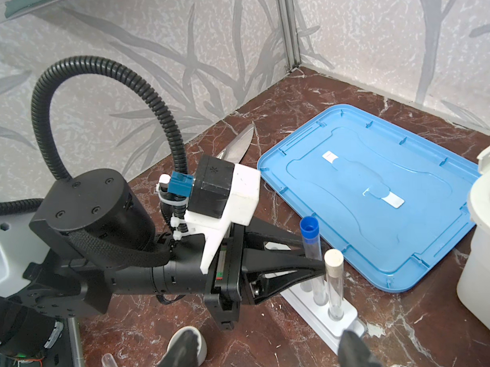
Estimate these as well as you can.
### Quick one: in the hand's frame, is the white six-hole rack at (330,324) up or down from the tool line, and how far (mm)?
down: 169

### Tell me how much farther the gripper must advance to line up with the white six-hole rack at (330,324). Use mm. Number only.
137

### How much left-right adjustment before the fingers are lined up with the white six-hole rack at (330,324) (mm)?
right: 75

